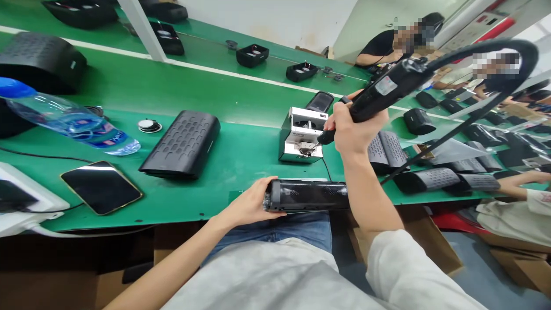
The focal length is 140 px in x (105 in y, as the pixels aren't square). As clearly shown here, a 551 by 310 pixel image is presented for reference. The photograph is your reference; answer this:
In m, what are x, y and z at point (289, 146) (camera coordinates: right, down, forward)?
(0.045, -0.033, 0.413)

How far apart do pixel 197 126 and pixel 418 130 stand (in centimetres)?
110.4

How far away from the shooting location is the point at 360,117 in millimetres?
185

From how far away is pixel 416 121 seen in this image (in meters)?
0.724

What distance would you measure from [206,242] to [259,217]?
0.361 ft

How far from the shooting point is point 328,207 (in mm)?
329

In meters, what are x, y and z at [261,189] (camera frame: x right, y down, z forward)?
(-0.032, 0.107, 0.333)

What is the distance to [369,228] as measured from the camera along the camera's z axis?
286 millimetres

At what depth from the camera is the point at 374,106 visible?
0.163m

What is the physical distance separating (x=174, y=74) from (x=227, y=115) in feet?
1.078

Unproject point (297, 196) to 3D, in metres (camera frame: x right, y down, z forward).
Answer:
(0.052, 0.130, 0.318)

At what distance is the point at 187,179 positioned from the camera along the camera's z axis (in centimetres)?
38.7

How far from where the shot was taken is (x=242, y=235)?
456 millimetres

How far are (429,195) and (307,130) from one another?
2.272 ft

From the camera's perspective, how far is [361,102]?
0.547 feet

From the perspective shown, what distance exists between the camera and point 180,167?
0.321 meters
